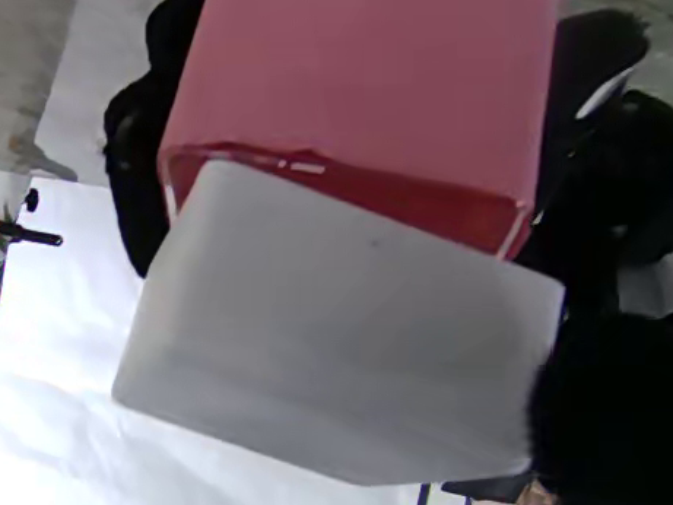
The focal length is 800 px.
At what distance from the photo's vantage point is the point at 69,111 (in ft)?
2.234

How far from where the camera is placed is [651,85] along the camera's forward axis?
1.658 ft

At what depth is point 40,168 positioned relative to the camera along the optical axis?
0.869m

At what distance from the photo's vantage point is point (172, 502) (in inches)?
63.68

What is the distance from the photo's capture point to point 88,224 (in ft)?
3.501

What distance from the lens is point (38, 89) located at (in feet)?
2.123
